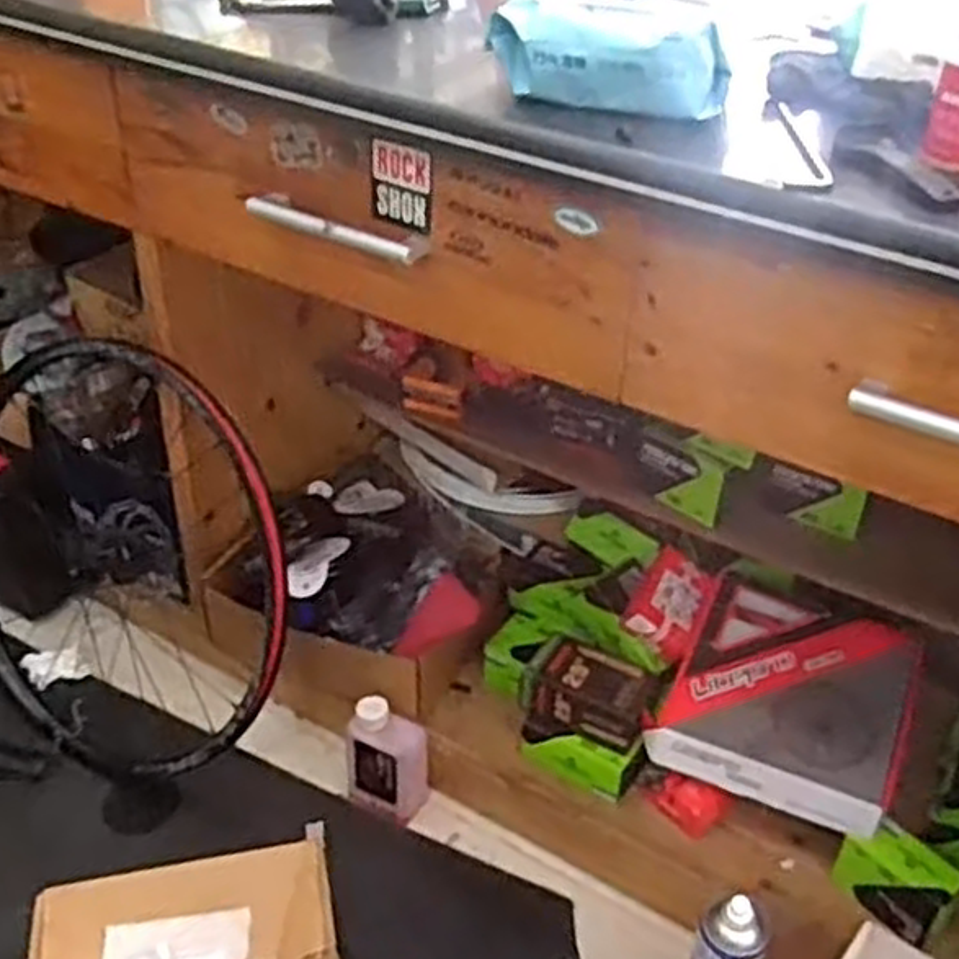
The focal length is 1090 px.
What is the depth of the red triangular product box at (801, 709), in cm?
122.0
